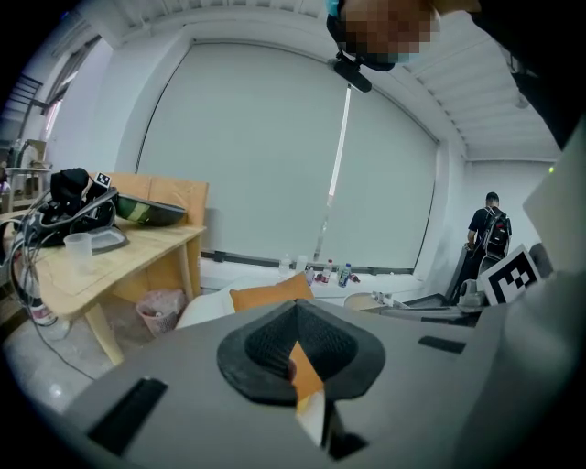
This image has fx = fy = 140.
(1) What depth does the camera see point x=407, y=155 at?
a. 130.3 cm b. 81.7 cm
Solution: a.
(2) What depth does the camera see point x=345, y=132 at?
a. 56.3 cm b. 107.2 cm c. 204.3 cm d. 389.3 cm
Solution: b.
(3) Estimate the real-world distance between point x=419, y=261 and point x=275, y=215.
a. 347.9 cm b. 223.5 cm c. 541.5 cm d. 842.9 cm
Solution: b.
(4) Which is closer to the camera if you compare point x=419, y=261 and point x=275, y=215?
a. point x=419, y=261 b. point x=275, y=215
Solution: b.
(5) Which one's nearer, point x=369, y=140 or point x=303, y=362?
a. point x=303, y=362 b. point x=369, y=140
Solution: a.
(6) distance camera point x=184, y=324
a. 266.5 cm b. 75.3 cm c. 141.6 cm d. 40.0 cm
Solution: d.
